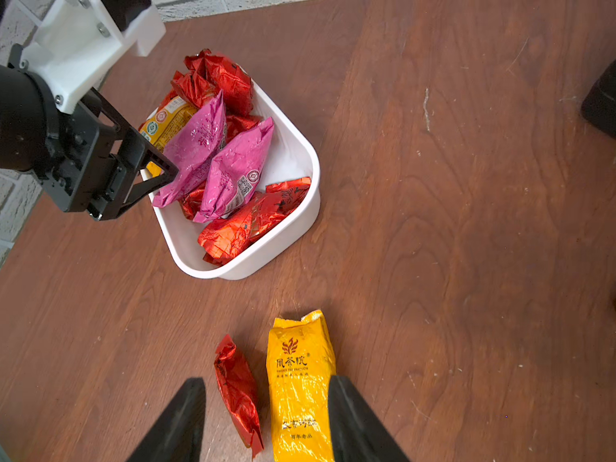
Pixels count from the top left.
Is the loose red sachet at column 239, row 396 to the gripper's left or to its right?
left

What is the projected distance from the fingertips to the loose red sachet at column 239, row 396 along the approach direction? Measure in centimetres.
7.7cm

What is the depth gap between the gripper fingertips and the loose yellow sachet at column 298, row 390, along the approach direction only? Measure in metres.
0.077m

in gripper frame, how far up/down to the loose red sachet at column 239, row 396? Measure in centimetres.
11.0cm down

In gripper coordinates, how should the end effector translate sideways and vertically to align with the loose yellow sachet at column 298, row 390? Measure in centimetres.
2.1cm right; 10.3cm down

